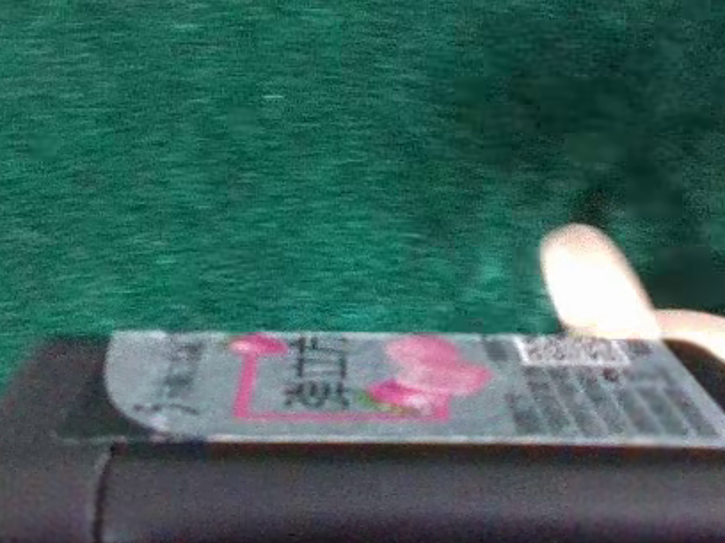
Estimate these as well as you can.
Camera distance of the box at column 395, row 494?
Maybe 8.8 cm.
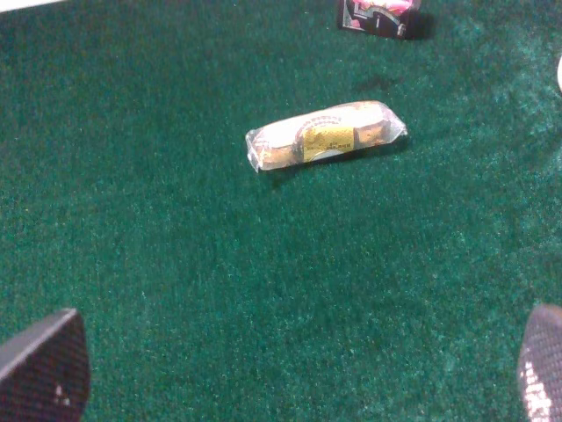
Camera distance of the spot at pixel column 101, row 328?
Maybe 35.9 cm.
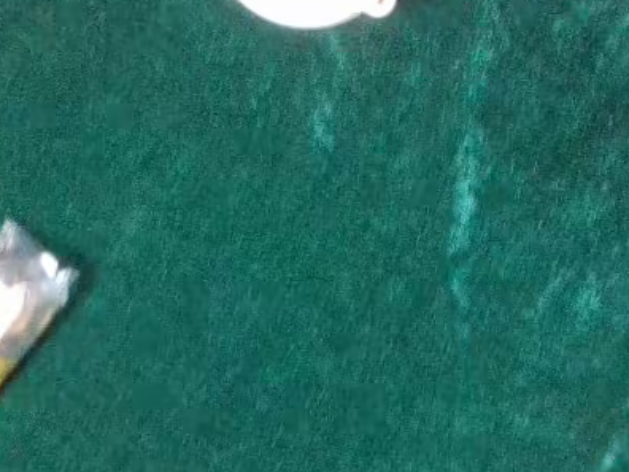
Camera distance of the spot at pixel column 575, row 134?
Maybe 40.9 cm.
